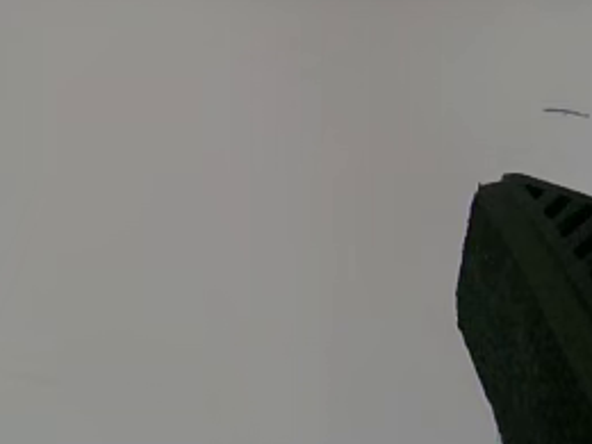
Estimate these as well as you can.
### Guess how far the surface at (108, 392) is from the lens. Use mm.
about 354 mm

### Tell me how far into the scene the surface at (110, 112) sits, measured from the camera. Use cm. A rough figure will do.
about 36 cm

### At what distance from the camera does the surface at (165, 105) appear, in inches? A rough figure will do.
about 15 in

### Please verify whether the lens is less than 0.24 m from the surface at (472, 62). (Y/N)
N

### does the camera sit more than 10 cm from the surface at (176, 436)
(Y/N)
Y

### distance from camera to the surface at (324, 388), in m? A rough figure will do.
about 0.38 m

